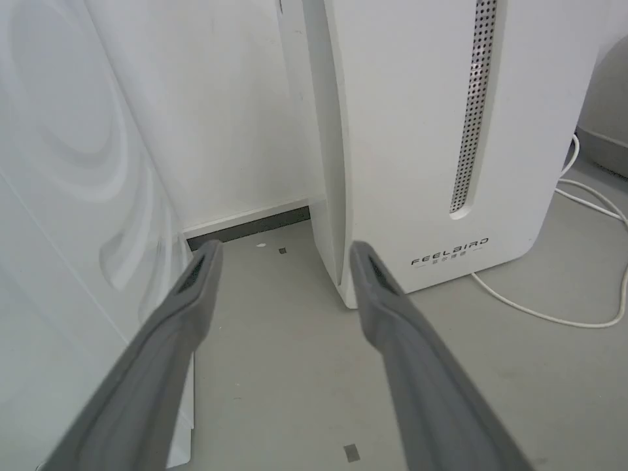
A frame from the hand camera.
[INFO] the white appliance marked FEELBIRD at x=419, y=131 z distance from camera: 40.7 cm
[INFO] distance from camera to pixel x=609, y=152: 84.0 cm
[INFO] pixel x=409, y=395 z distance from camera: 7.1 cm
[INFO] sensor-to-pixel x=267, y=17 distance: 60.0 cm
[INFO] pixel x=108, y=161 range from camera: 41.5 cm
